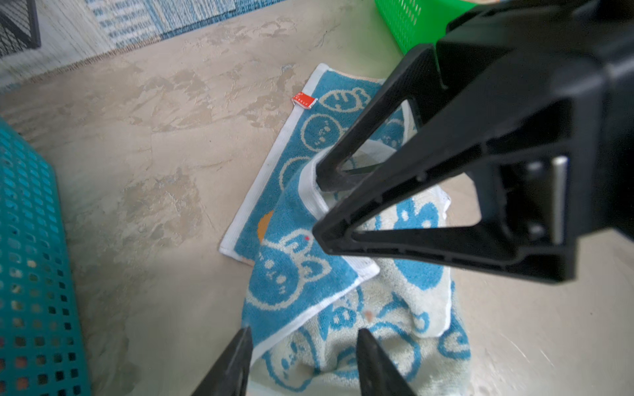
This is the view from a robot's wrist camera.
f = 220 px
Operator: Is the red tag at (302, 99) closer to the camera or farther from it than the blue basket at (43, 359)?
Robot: farther
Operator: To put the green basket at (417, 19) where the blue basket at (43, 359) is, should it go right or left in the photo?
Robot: left
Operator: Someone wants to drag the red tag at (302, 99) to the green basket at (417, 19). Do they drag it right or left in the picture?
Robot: right
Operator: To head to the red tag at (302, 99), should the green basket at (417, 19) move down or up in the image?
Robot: down
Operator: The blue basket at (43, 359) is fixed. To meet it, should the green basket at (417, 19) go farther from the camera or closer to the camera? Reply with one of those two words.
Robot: closer
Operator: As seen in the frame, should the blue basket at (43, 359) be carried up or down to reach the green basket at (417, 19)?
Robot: up
